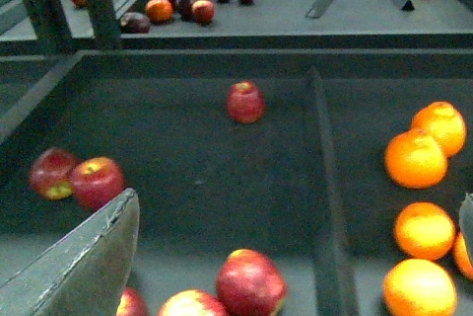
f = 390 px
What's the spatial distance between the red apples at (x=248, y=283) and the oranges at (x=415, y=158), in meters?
I'd say 0.325 meters.
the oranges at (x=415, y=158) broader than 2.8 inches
Yes.
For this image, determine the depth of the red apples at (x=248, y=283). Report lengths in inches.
17.2 inches.
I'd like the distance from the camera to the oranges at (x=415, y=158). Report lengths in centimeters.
The camera is 60.5 centimeters from the oranges at (x=415, y=158).
